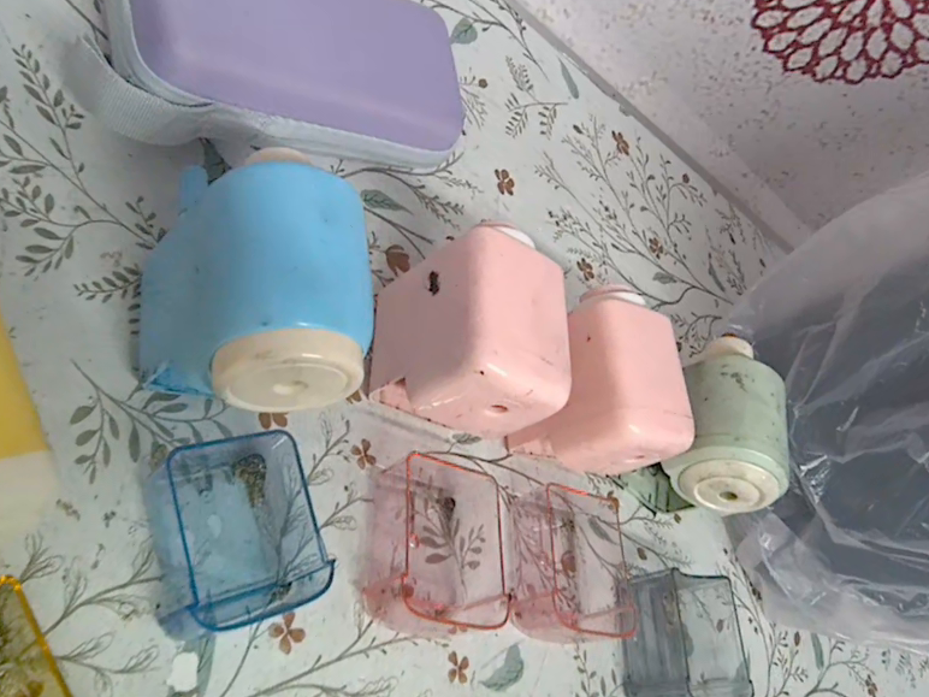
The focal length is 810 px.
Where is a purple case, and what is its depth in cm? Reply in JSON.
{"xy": [259, 45], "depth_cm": 31.1}
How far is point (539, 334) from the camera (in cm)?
30.8
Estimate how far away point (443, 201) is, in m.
0.42
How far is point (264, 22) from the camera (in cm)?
31.5
